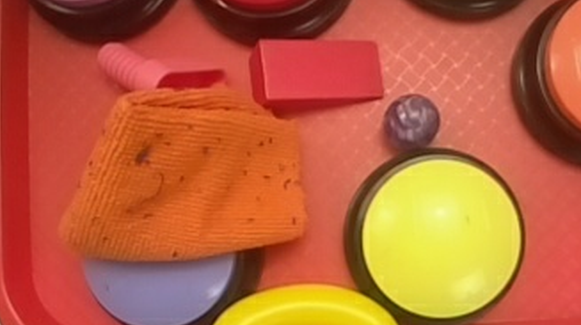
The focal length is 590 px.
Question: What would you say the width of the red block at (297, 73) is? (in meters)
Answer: 0.032 m

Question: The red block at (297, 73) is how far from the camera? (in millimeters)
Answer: 275 mm

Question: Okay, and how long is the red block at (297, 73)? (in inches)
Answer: 2.5 in

